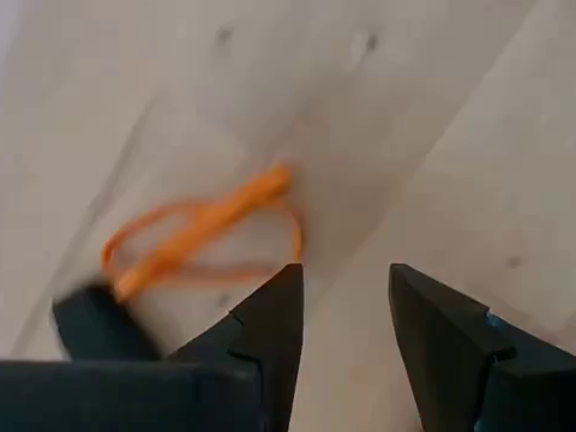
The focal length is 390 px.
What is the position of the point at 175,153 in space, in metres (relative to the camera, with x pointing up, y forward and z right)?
(0.023, 0.143, -0.040)

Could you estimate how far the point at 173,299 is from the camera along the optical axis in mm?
157

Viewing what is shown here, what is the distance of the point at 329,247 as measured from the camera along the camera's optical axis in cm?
15.0

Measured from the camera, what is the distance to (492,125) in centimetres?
13.7

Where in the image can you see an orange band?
[197,235]

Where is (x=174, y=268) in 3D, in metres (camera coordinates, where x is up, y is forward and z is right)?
(-0.020, 0.152, -0.043)

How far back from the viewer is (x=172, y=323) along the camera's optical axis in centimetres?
16.0

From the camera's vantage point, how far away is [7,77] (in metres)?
0.139

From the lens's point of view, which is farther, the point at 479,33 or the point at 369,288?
the point at 369,288

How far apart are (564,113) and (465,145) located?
1.50 inches

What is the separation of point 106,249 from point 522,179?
160 mm

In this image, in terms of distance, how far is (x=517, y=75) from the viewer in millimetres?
132

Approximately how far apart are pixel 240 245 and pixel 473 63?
0.351ft

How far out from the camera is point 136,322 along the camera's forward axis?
15.8 centimetres

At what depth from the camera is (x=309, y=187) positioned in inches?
5.69

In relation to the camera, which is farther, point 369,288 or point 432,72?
point 369,288

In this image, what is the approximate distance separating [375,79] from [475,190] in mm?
56
